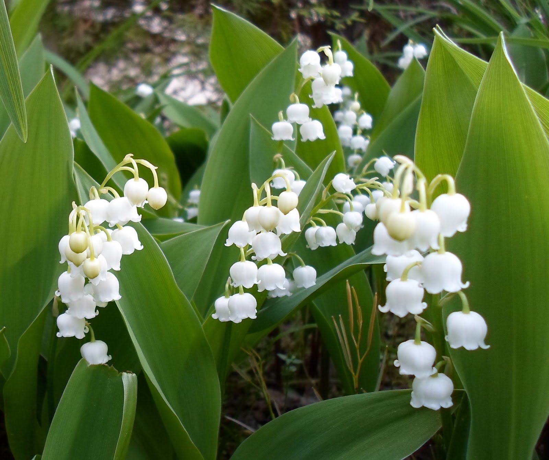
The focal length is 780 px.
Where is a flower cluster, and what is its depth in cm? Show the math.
Location: (422, 272)
Opposite edges: (405, 157), (442, 405)
Span in the image = sqrt((442 - 405)^2 + (405 - 157)^2) = 251 px
Actual span: about 4.7 cm
Depth = focal length * actual span / span in the image = 780 * 4.7 / 251 = 14.6 cm
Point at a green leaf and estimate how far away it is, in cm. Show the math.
Location: (236, 141)
Opposite edges: (206, 224), (293, 43)
Span in the image = sqrt((293 - 206)^2 + (224 - 43)^2) = 201 px
Actual span: about 6.2 cm
Depth = focal length * actual span / span in the image = 780 * 6.2 / 201 = 24.1 cm
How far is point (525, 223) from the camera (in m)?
0.161
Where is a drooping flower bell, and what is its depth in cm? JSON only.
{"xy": [442, 273], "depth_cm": 14.4}
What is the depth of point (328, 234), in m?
0.204
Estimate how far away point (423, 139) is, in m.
0.187
